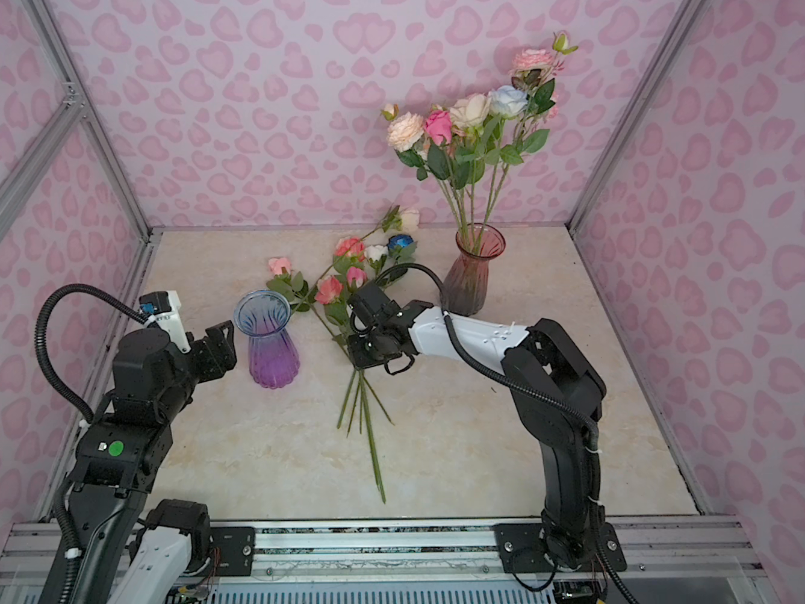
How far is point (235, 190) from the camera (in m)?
1.178
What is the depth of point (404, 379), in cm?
95.1
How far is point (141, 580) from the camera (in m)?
0.560
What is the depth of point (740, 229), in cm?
77.4
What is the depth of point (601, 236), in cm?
115.6
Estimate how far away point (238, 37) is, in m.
0.892
